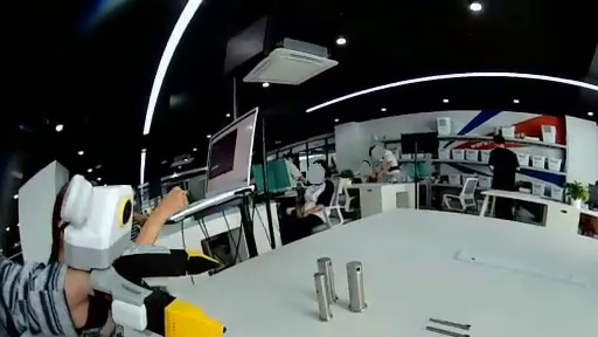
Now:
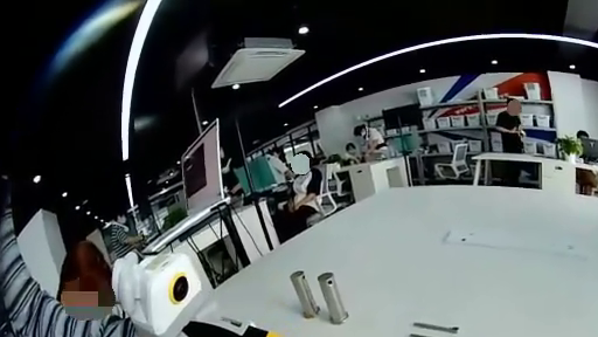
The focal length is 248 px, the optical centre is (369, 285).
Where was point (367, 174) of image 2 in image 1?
[376, 194]
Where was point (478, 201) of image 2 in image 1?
[488, 230]
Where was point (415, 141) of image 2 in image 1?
[427, 168]
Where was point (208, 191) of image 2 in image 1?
[233, 176]
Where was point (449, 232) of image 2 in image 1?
[460, 251]
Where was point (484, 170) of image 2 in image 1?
[490, 206]
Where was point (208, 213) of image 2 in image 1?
[230, 196]
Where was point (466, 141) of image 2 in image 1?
[477, 175]
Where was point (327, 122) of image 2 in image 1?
[345, 137]
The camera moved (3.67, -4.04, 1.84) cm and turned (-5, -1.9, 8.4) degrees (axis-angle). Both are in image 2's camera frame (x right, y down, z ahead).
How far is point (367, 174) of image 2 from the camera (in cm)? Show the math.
In image 1: (376, 194)
Lens distortion: too large to triangulate
Estimated depth ≈ 328.9 cm
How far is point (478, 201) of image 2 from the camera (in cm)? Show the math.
In image 1: (488, 230)
Lens distortion: too large to triangulate
Estimated depth ≈ 67.9 cm
